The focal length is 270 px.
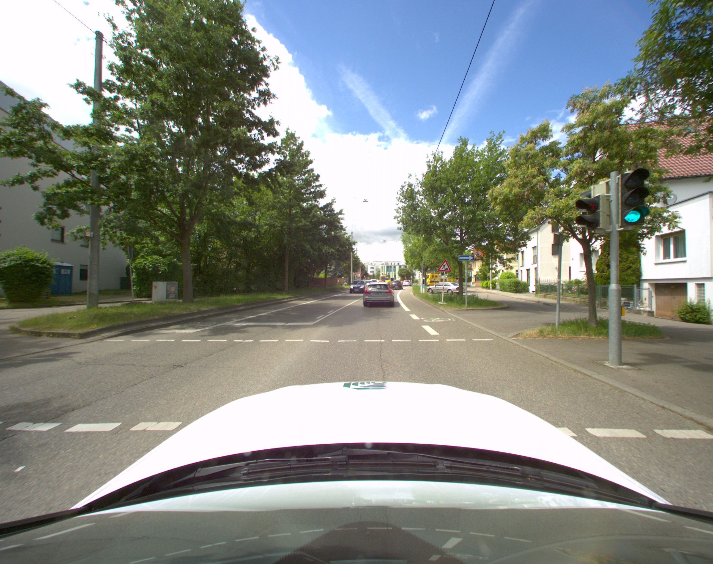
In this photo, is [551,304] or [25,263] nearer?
[25,263]

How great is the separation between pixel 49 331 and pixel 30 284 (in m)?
10.5

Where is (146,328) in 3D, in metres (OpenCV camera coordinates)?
(-7.01, 1.53, 8.70)

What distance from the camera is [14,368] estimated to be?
494cm

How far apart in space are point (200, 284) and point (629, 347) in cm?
2355

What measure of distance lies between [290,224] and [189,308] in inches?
480

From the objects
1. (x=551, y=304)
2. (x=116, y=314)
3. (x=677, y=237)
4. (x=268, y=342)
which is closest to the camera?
(x=268, y=342)

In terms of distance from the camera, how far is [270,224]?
21.2m

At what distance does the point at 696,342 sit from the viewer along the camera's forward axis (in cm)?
634

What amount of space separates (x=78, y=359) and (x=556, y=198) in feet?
37.3

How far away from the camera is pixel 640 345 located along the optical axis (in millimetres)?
5958

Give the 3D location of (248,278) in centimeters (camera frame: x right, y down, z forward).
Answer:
(-1149, -19, 2719)

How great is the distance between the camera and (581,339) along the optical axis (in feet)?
21.7

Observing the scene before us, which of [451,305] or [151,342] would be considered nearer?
[151,342]

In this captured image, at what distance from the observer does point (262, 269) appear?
27722 millimetres

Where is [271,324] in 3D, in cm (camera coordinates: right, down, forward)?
(-325, 157, 962)

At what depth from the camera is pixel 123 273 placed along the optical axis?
27157mm

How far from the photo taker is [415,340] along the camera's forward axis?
6.90 metres

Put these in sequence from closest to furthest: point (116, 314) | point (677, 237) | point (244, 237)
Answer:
point (116, 314) < point (677, 237) < point (244, 237)

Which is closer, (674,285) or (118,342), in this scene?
(118,342)

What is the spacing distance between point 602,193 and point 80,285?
3173 centimetres

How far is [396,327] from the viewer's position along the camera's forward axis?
8.87 meters

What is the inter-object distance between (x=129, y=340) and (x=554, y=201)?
11649 millimetres
